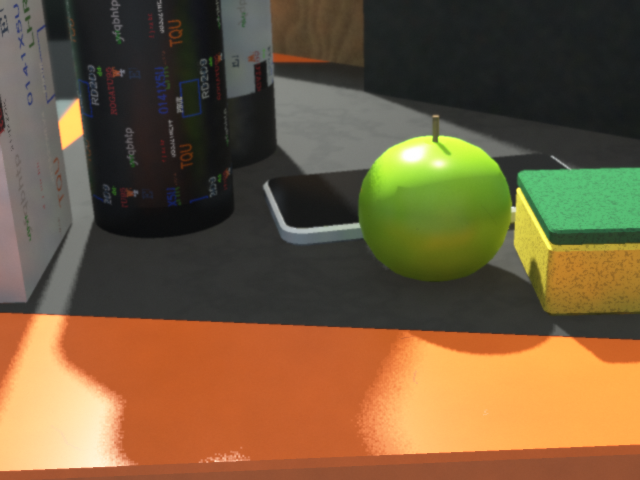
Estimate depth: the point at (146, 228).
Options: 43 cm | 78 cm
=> 43 cm
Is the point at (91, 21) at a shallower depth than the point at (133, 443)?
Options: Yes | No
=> No
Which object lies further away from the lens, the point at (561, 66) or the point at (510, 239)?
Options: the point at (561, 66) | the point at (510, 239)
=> the point at (561, 66)
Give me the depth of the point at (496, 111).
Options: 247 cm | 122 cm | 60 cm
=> 60 cm
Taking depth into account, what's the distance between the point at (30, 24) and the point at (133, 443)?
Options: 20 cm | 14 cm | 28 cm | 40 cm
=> 20 cm
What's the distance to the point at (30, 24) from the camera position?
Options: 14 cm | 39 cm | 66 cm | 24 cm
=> 39 cm
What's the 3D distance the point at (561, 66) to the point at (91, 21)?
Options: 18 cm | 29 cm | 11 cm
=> 29 cm
